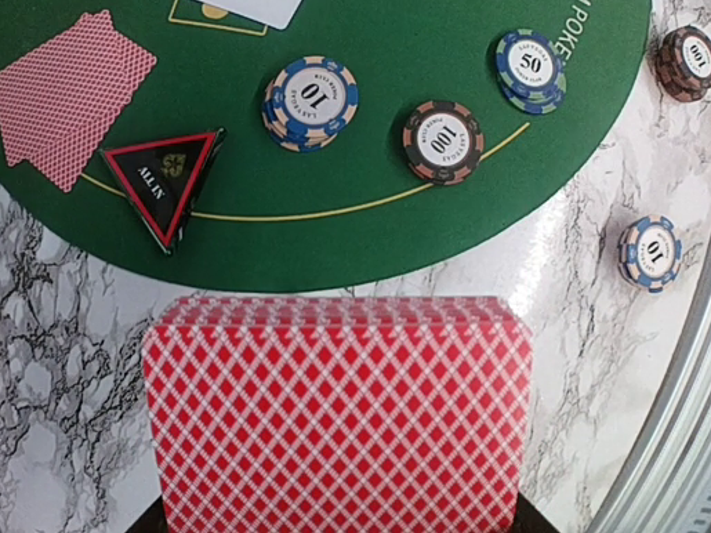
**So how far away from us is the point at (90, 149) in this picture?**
The point at (90, 149) sits about 8.5 inches away.

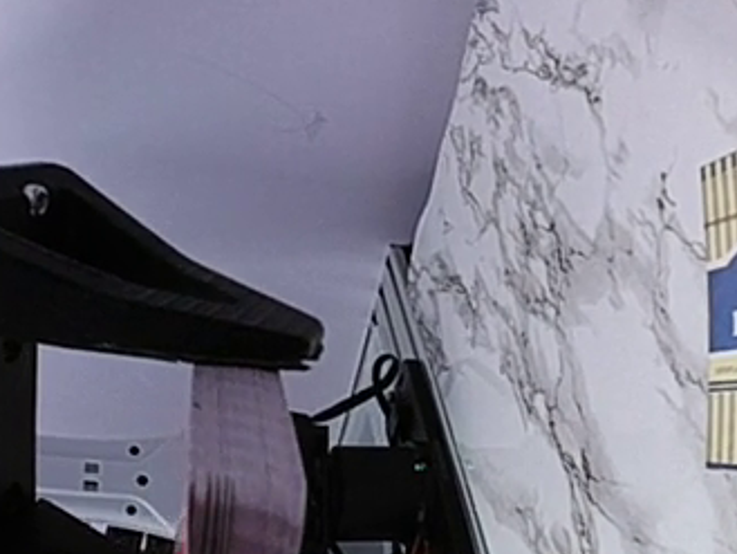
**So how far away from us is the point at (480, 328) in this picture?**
The point at (480, 328) sits about 17.4 inches away.

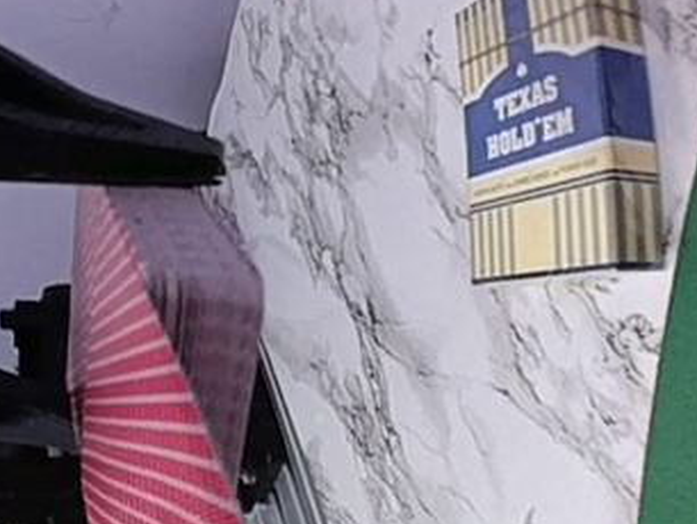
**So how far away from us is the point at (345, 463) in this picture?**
The point at (345, 463) sits about 14.5 inches away.

